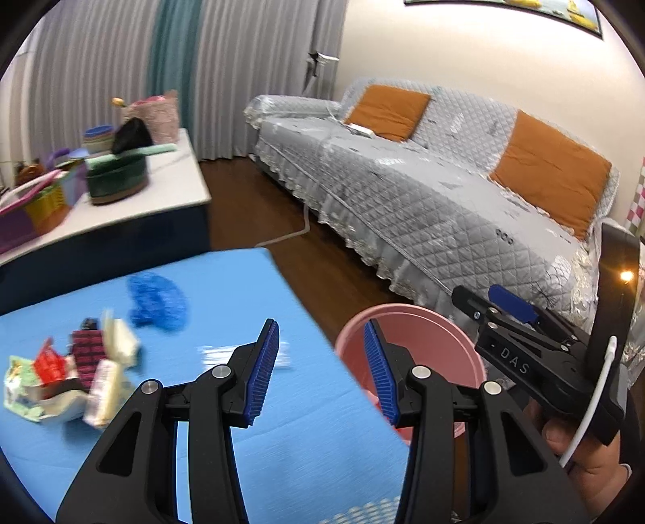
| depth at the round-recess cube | not in the image |
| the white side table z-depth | 0.324m |
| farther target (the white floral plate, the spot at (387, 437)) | not in view |
